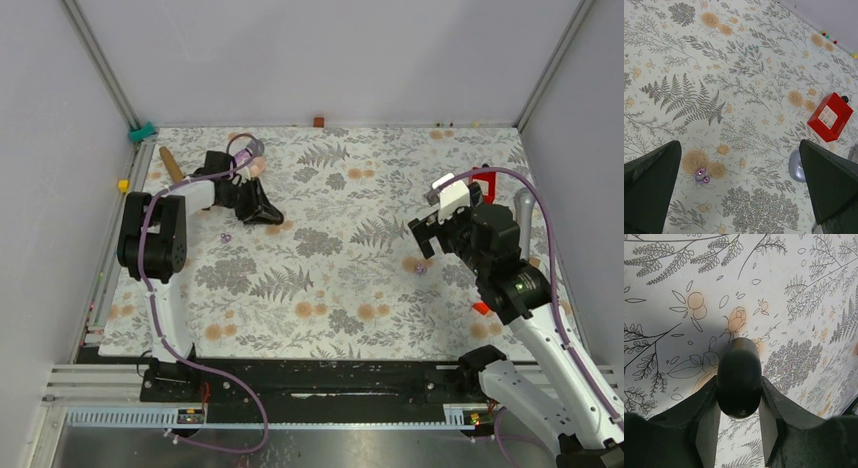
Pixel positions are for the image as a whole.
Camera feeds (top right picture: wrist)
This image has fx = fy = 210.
Query: Relative to where the hand is now, is the red box at 829,117 left or right?
A: right
B: left
Result: A
Query: Going 10 centimetres along the direction the fingers point: short of the red box at 829,117 still?
A: No
B: Yes
Result: B
